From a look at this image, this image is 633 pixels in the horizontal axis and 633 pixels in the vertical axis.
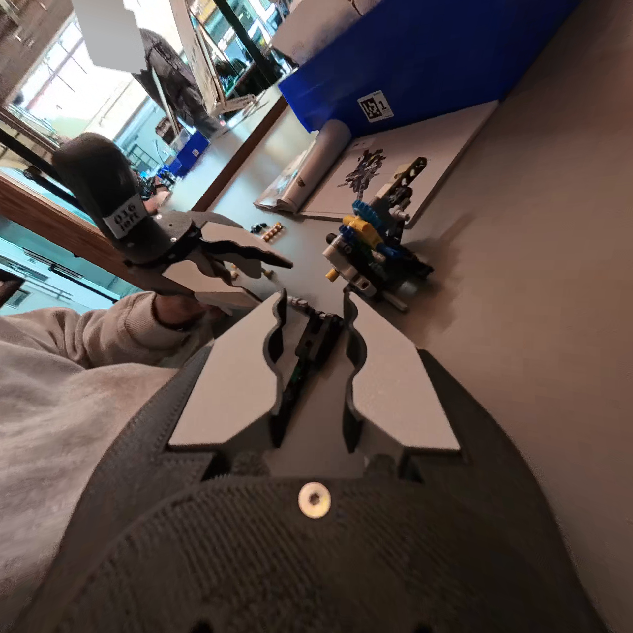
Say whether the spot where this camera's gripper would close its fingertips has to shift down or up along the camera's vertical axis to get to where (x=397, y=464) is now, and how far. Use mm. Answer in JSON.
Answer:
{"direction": "down", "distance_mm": 51}

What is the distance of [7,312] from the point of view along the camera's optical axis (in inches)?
136.48

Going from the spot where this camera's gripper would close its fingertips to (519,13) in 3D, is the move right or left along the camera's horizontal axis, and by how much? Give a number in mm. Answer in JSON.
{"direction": "right", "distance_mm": 141}

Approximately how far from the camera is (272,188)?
0.474 metres

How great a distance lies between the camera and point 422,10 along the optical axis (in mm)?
189

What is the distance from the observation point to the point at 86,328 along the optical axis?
1.162 ft

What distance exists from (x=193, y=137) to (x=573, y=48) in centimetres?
217.0

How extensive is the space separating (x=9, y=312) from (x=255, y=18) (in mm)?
5602

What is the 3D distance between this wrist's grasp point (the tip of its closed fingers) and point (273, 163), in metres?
0.549

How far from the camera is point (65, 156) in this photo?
18.4 cm

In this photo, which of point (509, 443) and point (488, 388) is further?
point (488, 388)

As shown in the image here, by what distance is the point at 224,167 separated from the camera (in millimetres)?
814

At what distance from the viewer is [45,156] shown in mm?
2683

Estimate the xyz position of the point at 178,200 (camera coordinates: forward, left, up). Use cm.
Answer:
(122.3, 63.7, 53.4)

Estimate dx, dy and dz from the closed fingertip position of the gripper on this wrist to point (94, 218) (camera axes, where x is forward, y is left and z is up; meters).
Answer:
(0.077, 0.192, 0.070)

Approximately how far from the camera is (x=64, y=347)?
343mm

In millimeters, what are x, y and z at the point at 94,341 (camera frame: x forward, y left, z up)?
(341, 285, -32)

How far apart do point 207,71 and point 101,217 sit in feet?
4.191

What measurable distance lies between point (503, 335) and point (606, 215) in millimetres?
76

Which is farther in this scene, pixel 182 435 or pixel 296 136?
pixel 296 136

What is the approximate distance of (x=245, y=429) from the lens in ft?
0.217

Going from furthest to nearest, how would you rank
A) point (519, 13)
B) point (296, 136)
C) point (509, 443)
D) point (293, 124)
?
point (293, 124), point (296, 136), point (519, 13), point (509, 443)

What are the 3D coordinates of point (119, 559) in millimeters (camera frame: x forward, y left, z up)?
(43, 32, -39)

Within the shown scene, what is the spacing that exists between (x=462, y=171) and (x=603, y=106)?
0.249 ft

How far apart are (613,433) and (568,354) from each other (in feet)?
0.103

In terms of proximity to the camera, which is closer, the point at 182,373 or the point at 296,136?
the point at 182,373

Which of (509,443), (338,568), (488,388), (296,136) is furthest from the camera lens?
(296,136)
